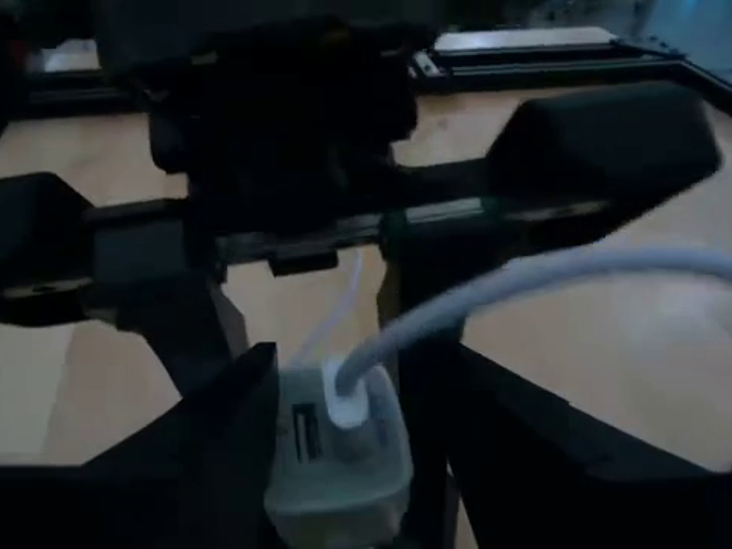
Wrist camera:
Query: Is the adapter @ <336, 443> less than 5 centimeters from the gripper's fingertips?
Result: Yes
